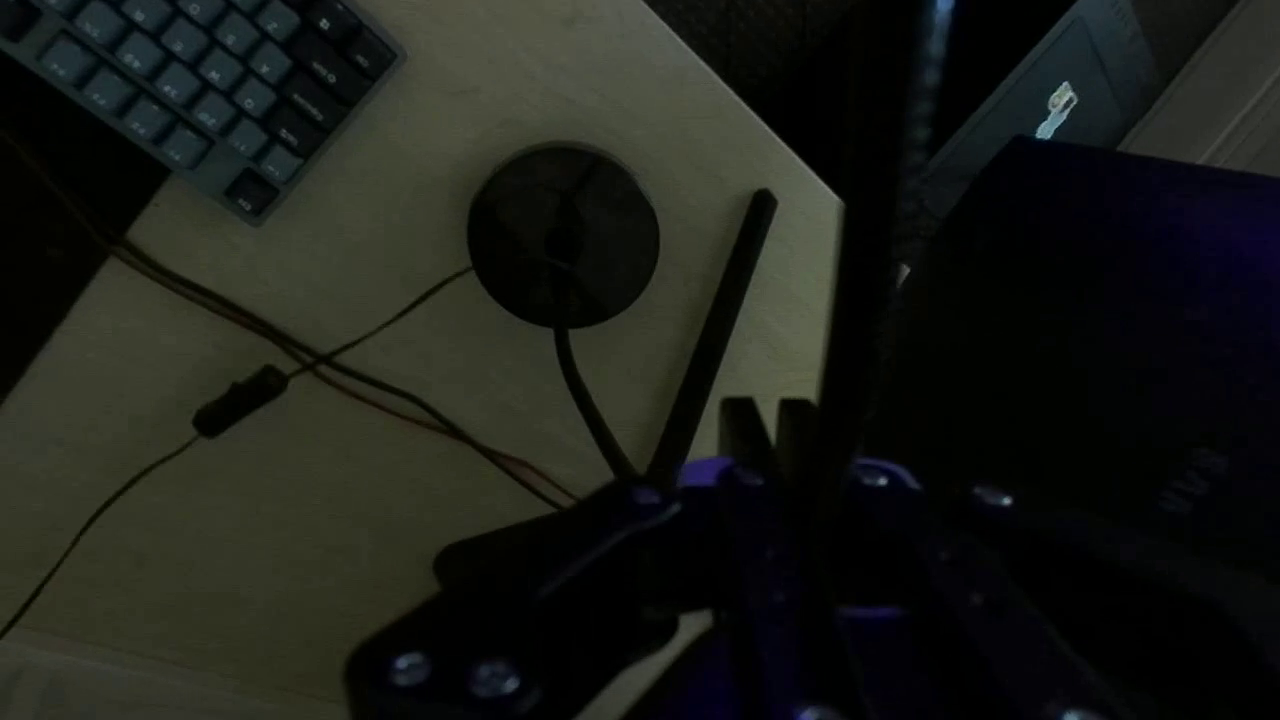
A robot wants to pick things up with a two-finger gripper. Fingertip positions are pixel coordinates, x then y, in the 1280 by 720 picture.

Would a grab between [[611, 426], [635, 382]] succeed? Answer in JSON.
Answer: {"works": false, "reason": "finger_hits_object"}

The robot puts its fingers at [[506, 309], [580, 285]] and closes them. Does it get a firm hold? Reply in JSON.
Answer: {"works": false, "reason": "slips"}

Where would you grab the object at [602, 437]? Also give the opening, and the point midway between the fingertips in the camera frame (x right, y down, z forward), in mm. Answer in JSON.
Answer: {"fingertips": [[548, 379], [590, 363]], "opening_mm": 33, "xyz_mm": [-52, 6, 545]}

